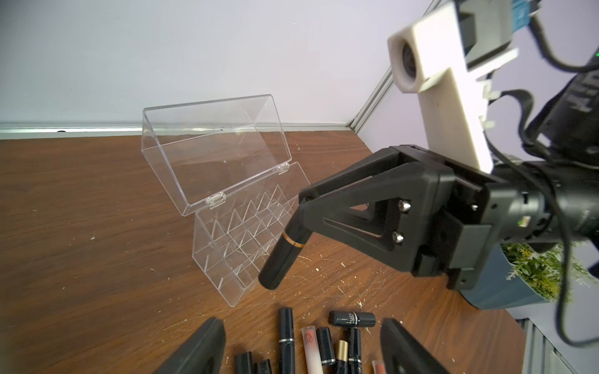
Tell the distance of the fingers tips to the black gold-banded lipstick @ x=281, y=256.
6.9 cm
